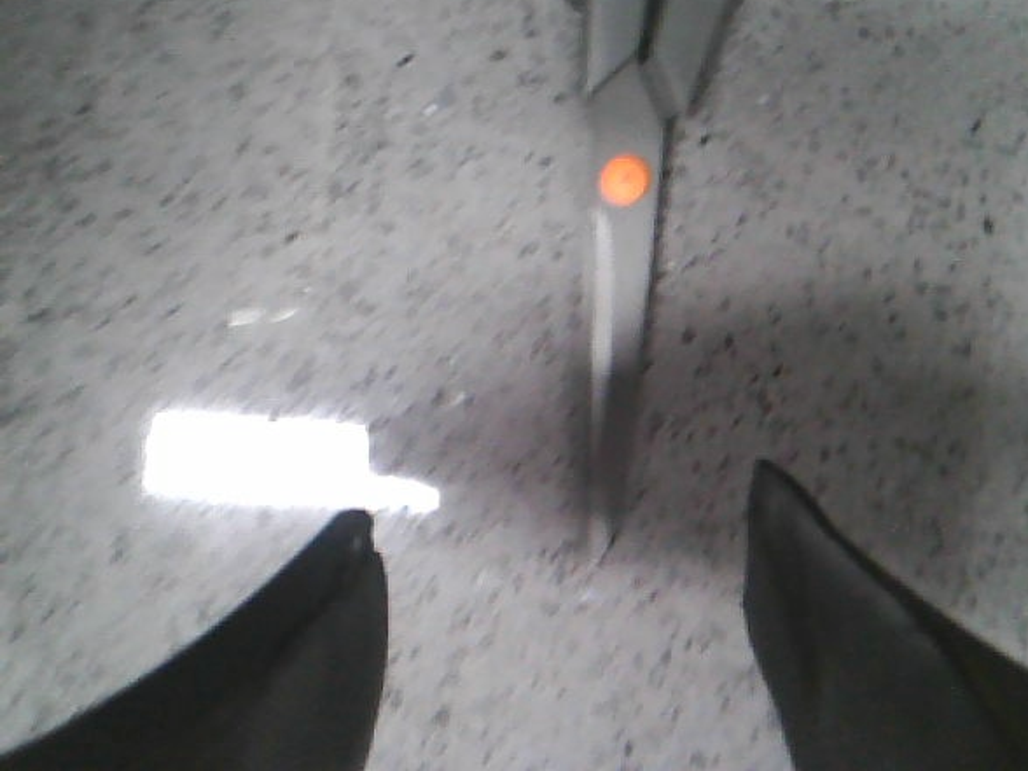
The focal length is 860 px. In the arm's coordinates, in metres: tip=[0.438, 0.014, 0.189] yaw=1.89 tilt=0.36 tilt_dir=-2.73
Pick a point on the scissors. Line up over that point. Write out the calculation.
Scissors: at (654, 23)
Spot straight below the gripper: (584, 477)
Error right in the picture ≈ 0.017 m
Error up in the picture ≈ 0.096 m
Picture right, in the arm's axes = (cos(yaw), sin(yaw)) = (cos(1.89), sin(1.89)) = (-0.314, 0.949)
Picture up, in the arm's axes = (-sin(yaw), cos(yaw)) = (-0.949, -0.314)
Move = error right × picture right + error up × picture up = 0.017 × (-0.314, 0.949) + 0.096 × (-0.949, -0.314) = (-0.096, -0.014) m
Goal = tip + move = (0.438, 0.014) + (-0.096, -0.014) = (0.342, 0.000) m
Distance to move = √((-0.096)² + (-0.014)²) = 0.097 m
Lined up already (within 0.02 m)? 0.097 ≥ 0.02, so no
